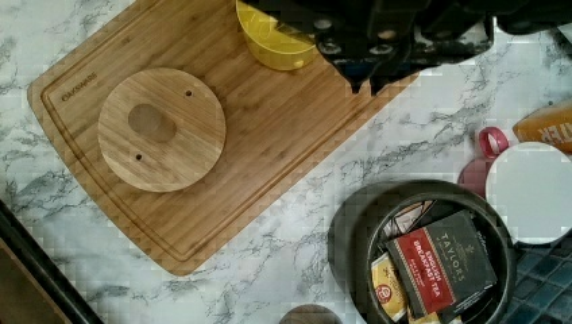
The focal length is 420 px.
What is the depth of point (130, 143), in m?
0.47
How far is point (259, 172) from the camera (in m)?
0.50
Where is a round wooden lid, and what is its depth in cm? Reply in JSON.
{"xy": [162, 127], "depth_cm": 42.5}
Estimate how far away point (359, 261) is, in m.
0.39
